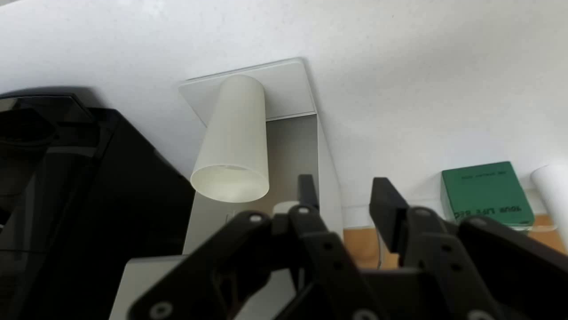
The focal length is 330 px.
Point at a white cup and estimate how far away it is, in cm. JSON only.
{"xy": [235, 134], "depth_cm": 36.3}
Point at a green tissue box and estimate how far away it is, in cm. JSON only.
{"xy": [488, 190], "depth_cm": 57.0}
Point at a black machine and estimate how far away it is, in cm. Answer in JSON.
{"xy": [120, 214], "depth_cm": 49.5}
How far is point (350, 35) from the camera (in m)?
0.391
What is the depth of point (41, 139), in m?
0.522
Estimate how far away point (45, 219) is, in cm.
40.8
